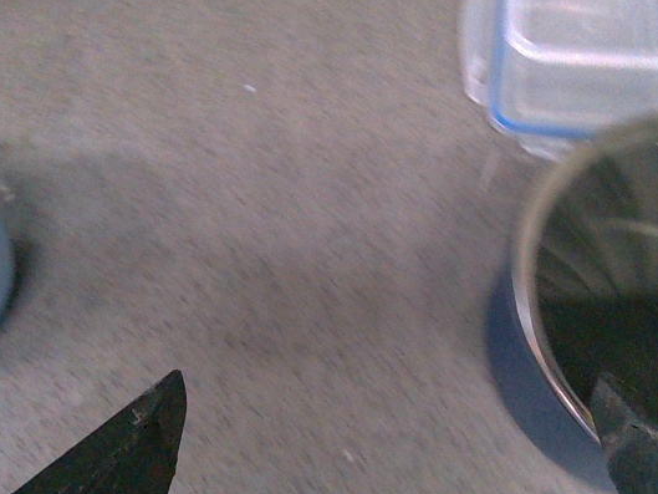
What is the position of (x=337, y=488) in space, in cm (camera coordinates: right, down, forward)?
(0.4, 12.5, 24.9)

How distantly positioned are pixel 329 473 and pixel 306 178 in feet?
0.617

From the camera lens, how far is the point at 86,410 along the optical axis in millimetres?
281

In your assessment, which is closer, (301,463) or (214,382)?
(301,463)

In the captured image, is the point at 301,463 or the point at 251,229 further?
the point at 251,229

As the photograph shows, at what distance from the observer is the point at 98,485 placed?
0.069 meters

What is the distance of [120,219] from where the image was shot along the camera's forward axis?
0.340 metres

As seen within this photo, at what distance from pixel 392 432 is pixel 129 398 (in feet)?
0.494

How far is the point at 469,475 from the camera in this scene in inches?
9.70

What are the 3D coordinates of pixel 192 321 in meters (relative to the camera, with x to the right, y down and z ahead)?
(-0.083, 0.046, 0.300)

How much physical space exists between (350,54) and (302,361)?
244mm

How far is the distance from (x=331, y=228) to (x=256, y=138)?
0.308 ft

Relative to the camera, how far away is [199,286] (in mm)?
311

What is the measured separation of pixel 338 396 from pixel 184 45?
0.311 m

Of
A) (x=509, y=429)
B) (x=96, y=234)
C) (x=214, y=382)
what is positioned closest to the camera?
(x=509, y=429)

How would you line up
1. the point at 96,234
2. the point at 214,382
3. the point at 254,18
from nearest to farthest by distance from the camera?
the point at 214,382, the point at 96,234, the point at 254,18

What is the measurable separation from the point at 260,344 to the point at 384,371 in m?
0.074

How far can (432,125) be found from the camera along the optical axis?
0.353m

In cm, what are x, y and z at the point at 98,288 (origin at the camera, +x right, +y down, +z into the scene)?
(-14.7, 2.6, 31.6)

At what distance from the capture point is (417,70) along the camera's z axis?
1.240 ft

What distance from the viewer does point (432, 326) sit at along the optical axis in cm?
28.5

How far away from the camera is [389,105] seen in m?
0.365

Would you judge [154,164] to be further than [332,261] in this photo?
Yes
